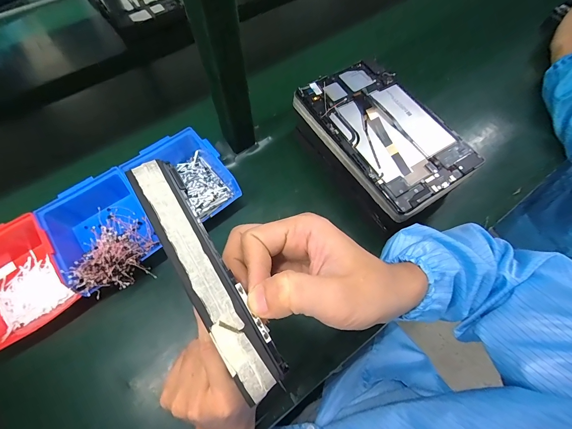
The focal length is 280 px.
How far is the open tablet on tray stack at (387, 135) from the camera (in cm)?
43.3
